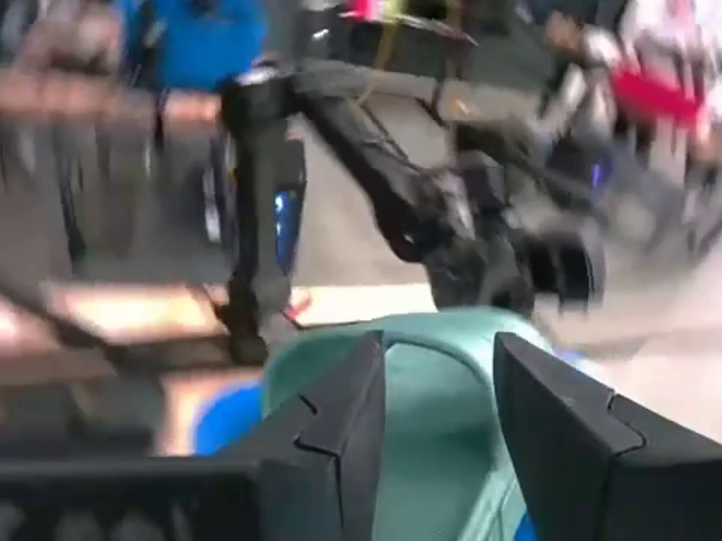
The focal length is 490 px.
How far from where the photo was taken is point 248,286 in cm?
64.2

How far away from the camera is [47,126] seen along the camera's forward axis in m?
1.42

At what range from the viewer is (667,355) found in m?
2.34

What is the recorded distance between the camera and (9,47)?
5.138 feet

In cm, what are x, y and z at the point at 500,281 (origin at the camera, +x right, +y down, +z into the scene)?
(8.9, 0.7, 30.8)

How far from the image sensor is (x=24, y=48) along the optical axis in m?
1.59

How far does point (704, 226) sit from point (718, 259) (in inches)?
12.44

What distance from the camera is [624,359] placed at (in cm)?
224.8

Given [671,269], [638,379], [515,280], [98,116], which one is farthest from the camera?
[671,269]

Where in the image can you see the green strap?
(430, 394)

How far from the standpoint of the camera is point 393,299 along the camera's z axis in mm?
911

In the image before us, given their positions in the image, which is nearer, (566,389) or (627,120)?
(566,389)

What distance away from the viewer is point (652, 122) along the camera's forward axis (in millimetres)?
3149

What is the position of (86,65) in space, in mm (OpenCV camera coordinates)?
(-828, -624, 1554)

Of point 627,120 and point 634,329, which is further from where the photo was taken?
point 627,120

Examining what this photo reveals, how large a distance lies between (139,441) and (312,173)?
9.103 feet

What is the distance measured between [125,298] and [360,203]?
2303mm

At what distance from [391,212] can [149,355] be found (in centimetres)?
42.7
